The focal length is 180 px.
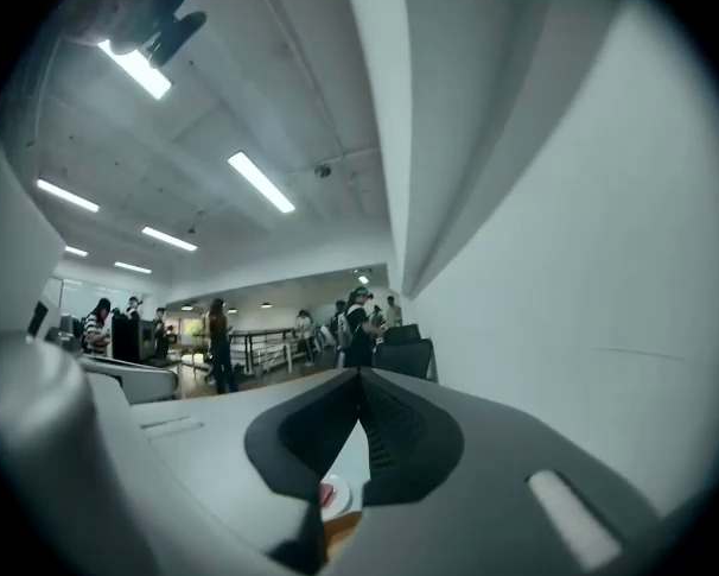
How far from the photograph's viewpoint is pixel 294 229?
3.880 meters

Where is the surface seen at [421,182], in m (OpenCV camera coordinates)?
(0.178, -0.303, 0.455)

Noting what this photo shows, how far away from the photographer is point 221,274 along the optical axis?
13.581ft

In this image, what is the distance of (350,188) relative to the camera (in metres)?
2.741

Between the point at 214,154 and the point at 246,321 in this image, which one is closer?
the point at 214,154

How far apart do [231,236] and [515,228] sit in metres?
5.342

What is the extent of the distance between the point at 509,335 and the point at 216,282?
5.710 metres

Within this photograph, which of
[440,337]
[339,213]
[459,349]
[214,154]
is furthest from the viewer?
[339,213]

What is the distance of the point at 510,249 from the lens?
0.311 m

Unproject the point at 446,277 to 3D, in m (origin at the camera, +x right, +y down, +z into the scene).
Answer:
(0.432, -0.052, 0.835)

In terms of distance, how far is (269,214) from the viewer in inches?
129.33

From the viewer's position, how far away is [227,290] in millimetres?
4082

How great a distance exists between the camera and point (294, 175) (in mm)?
2310

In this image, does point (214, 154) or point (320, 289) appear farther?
point (320, 289)

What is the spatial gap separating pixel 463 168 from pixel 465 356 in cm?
71.2

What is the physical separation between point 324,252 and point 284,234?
1.157 metres

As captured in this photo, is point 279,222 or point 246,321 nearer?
point 279,222

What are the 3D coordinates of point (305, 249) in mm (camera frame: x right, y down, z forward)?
(-1176, -825, 3775)

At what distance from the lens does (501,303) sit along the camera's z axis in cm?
38.1

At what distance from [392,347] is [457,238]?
1237 millimetres

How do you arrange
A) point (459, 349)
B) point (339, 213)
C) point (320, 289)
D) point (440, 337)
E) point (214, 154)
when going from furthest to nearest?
point (320, 289) > point (339, 213) > point (214, 154) > point (440, 337) > point (459, 349)

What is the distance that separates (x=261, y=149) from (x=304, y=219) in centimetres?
185.3

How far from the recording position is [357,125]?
5.127 feet
